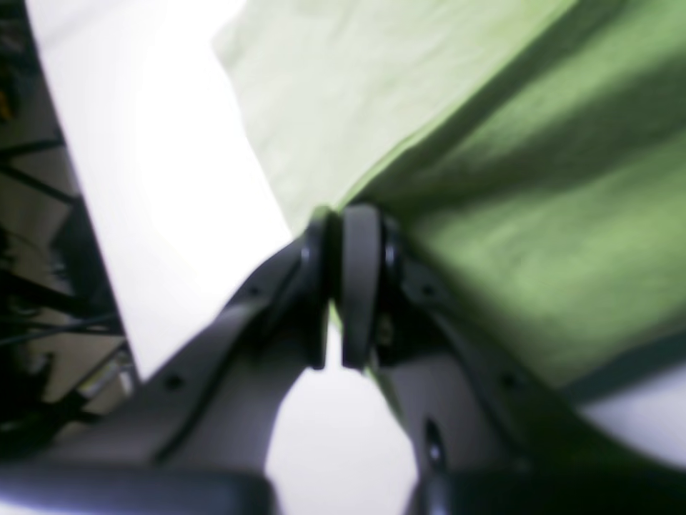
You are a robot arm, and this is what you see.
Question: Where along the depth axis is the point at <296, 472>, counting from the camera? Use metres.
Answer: 0.238

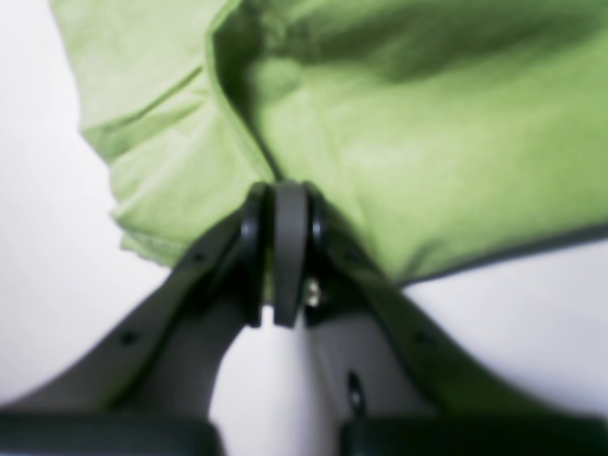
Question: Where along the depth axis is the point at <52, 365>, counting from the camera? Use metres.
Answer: 0.196

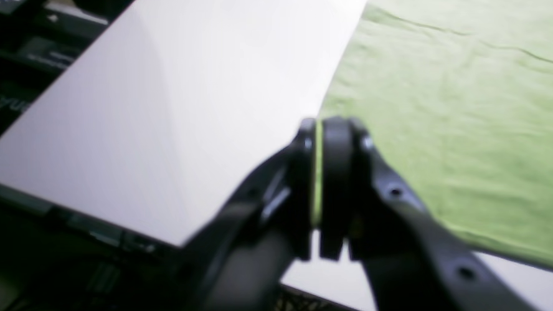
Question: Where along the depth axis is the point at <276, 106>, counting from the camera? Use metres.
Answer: 0.286

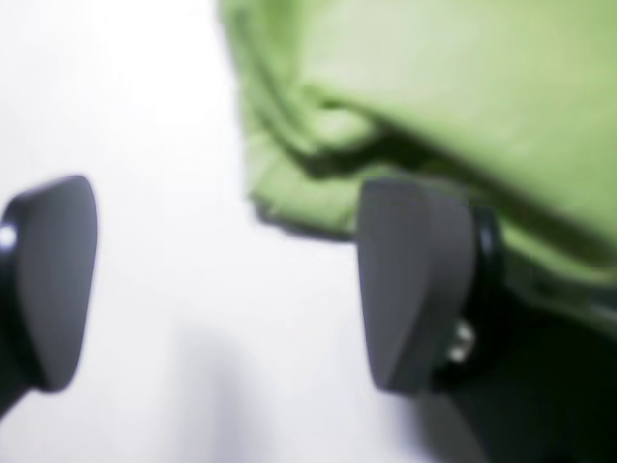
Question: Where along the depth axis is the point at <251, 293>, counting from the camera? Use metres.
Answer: 0.165

